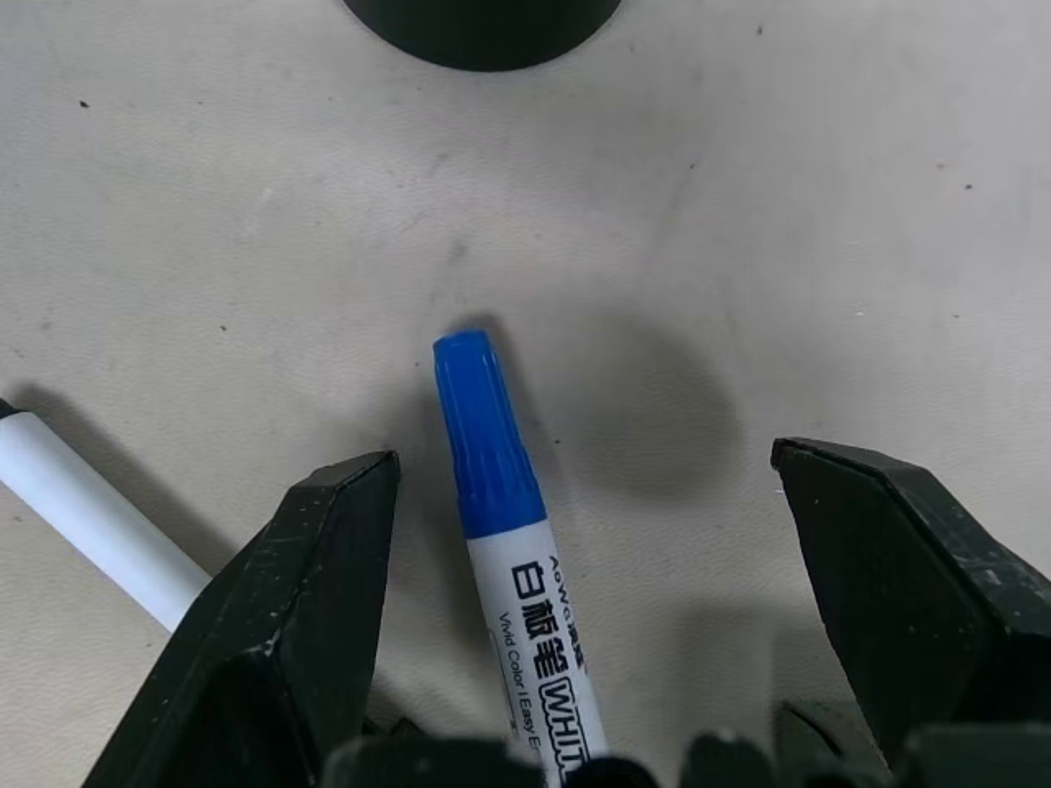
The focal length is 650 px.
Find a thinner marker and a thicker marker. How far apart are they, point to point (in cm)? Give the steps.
Thinner marker: at (89, 519), depth ≈ 10.1 cm
Thicker marker: at (511, 563), depth ≈ 10.0 cm
Gap across the image ≈ 6.7 cm
Depth gap = 10.1 − 10.0 = 0.1 cm
Total distance = √(gap across the image² + depth gap²) = √(6.7² + 0.1²) = 6.7 cm
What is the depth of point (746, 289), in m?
0.122
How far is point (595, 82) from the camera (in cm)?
12.3
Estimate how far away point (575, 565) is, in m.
0.113
